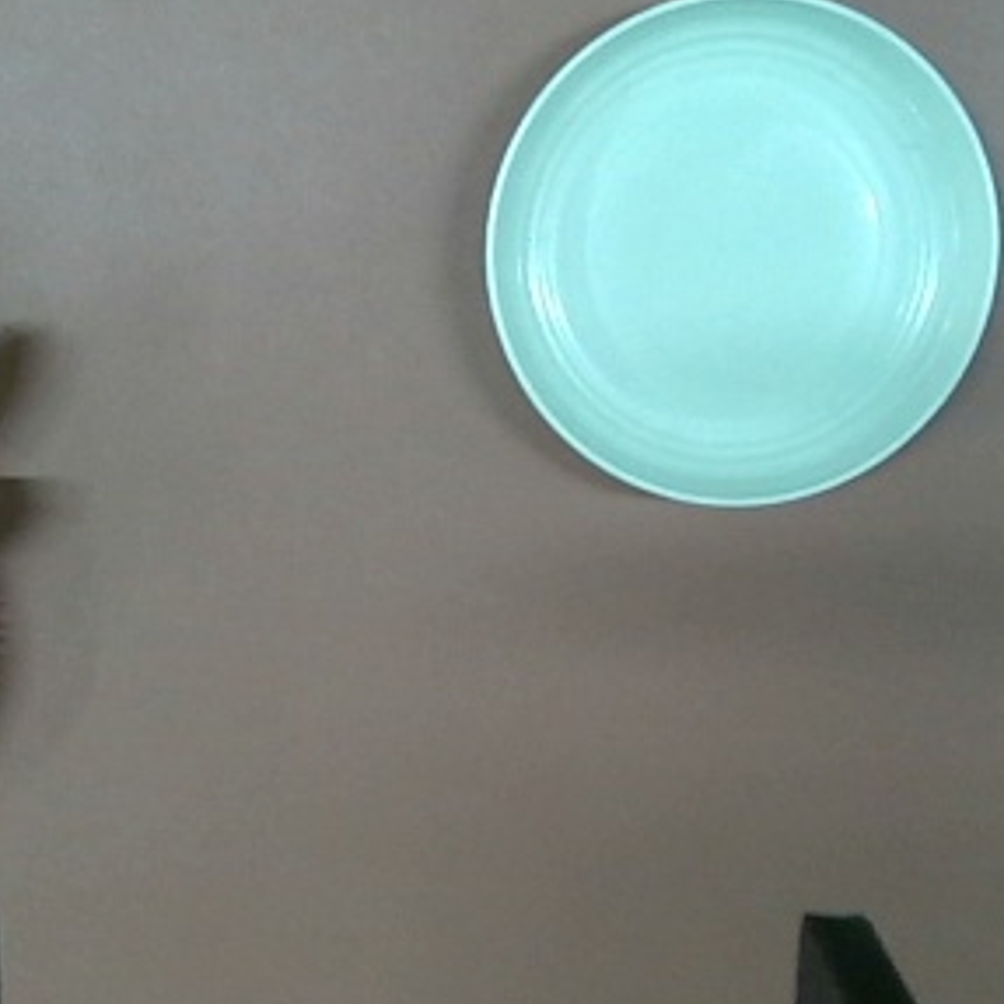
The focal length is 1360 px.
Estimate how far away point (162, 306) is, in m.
0.555
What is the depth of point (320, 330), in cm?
55.6
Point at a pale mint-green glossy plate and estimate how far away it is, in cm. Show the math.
Pixel: (743, 201)
Edges: (488, 248), (998, 248)
Apparent size = 998 - 488 = 510 px
Real size ≈ 19.8 cm
Distance from the camera = focal length × real size / apparent size = 1360 × 19.8 / 510 = 52.8 cm
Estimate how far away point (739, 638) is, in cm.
57.9
